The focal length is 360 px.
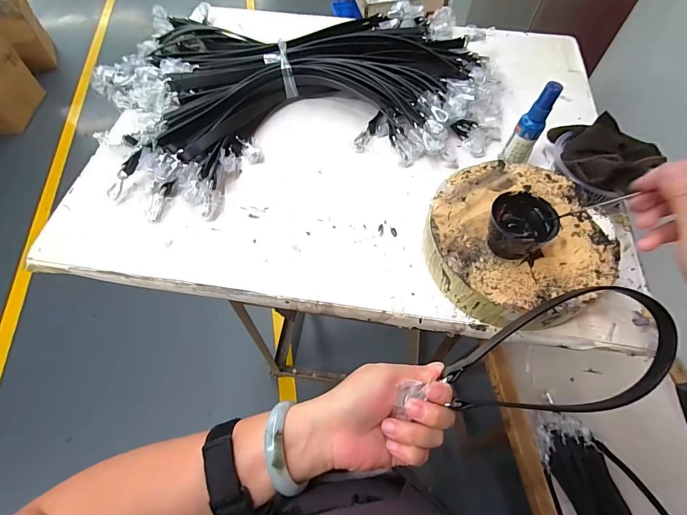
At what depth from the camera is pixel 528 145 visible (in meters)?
0.459

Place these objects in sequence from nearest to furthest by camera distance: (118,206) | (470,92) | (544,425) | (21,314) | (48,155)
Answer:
(118,206) < (470,92) < (544,425) < (21,314) < (48,155)

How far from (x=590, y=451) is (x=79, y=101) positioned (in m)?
2.591

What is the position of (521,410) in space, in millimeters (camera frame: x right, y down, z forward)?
(356, 305, 726)

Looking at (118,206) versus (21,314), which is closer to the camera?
(118,206)

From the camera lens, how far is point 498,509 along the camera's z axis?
3.628 feet

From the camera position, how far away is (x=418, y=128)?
1.625 feet

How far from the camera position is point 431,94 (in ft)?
1.697

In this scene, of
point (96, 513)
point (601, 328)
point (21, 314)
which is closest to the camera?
point (96, 513)

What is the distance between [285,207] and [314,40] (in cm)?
27.7

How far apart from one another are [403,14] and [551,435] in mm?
841

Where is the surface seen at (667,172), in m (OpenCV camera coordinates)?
(0.238, -0.063, 0.263)

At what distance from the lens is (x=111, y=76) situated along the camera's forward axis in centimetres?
58.8

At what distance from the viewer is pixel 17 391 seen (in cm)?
130.4

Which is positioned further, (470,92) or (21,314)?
(21,314)

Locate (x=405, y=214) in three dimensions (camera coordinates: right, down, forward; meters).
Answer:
(0.081, -0.058, 0.472)

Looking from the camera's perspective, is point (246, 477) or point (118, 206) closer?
point (246, 477)

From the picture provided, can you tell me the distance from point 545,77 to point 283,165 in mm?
483

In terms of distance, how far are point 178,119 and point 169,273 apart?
0.730 feet

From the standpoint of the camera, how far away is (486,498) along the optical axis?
1130 mm

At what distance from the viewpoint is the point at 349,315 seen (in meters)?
0.419

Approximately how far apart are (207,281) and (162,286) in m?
0.053

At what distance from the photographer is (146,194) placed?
19.01 inches
